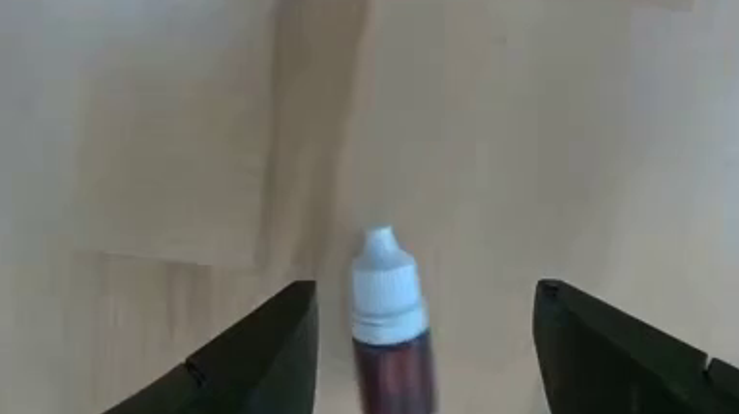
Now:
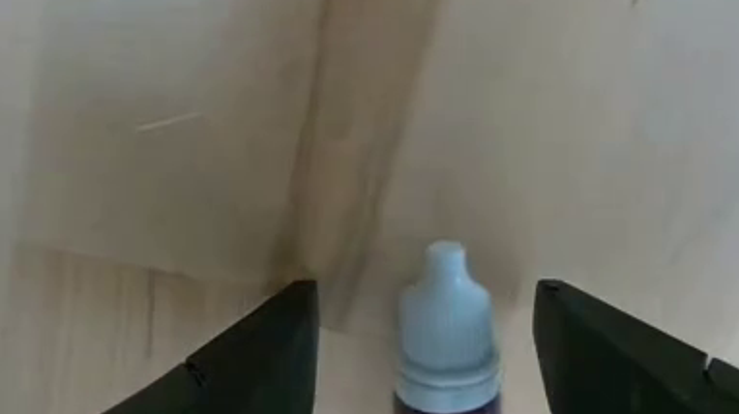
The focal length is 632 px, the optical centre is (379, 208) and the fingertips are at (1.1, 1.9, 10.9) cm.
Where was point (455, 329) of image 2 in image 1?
[393, 286]
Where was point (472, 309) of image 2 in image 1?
[399, 265]
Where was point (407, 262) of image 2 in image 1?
[352, 239]
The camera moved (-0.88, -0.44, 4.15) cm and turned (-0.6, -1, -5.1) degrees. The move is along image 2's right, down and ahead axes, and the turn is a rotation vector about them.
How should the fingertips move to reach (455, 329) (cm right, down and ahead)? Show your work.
Same point in image 1: (393, 286)
Lens distortion: small
Without the rotation = (393, 286) rotated by (0.6, 1, 5.1) degrees = (397, 281)
Parallax in x = 397 − 455 = -58 px
Pixels from centre = 397 − 379 = 18 px
Depth = (focal length × move right − pixels from centre × move ahead) ÷ parallax = (632 × (-0.88) − 18 × 4.15) ÷ (-58) = (-556.16 − 74.7) ÷ (-58) = -630.86 ÷ (-58) = 10.9 cm
Right of the camera = (x − centre x) × depth ÷ focal length = (455 − 379) × 10.9 ÷ 632 = 1.3 cm
Down from the camera = (y − centre y) × depth ÷ focal length = (329 − 208) × 10.9 ÷ 632 = 2.1 cm
Offset = (right, down, depth) − fingertips = (1.3, 2.1, 10.9) − (1.1, 1.9, 10.9) = (0.2, 0.2, 0.0) cm
Would closing now pinch that exact spot? yes
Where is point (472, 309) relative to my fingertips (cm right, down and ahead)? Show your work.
Same point in image 1: (399, 265)
Lens distortion: small
Without the rotation = (399, 265) rotated by (0.6, 1, 5.1) degrees = (405, 260)
Parallax in x = 405 − 472 = -67 px
Pixels from centre = 405 − 379 = 26 px
Depth = (focal length × move right − pixels from centre × move ahead) ÷ parallax = (632 × (-0.88) − 26 × 4.15) ÷ (-67) = (-556.16 − 107.9) ÷ (-67) = -664.06 ÷ (-67) = 9.9 cm
Right of the camera = (x − centre x) × depth ÷ focal length = (472 − 379) × 9.9 ÷ 632 = 1.5 cm
Down from the camera = (y − centre y) × depth ÷ focal length = (309 − 208) × 9.9 ÷ 632 = 1.6 cm
Offset = (right, down, depth) − fingertips = (1.5, 1.6, 9.9) − (1.1, 1.9, 10.9) = (0.4, -0.3, -1.0) cm
Would closing now pinch that exact spot? yes
